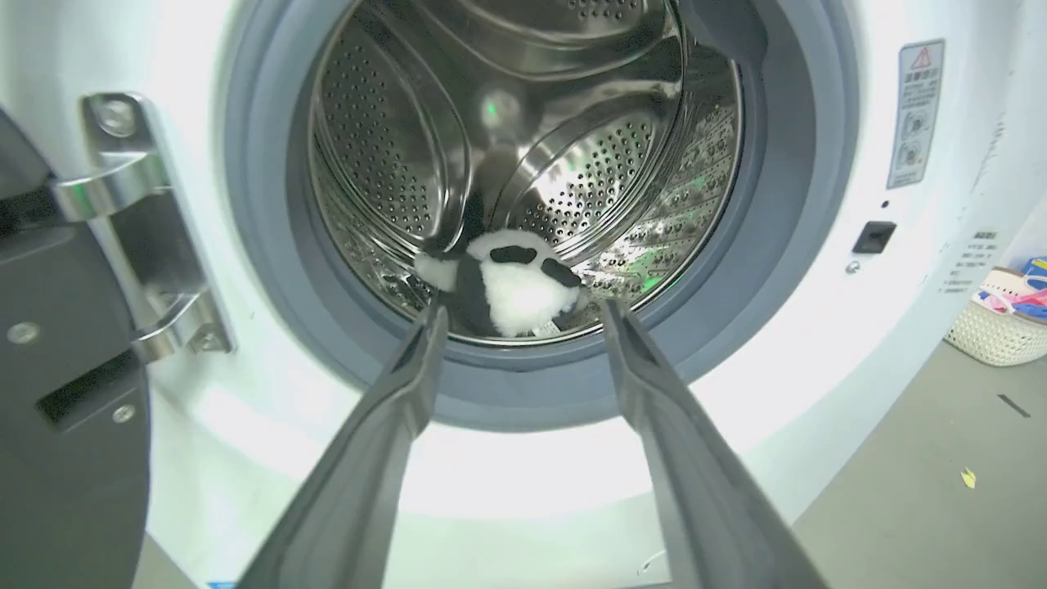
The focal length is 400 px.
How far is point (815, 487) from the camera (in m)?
0.407
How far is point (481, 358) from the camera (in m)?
0.351
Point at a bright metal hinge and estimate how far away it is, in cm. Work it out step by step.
Location: (121, 199)
Edges: (81, 102), (171, 353)
Apparent span = √((171 - 81)² + (353 - 102)²) = 267 px
True span ≈ 12.4 cm
Distance = focal length × true span / apparent span = 400 × 12.4 / 267 = 18.6 cm
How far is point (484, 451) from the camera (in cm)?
33.3
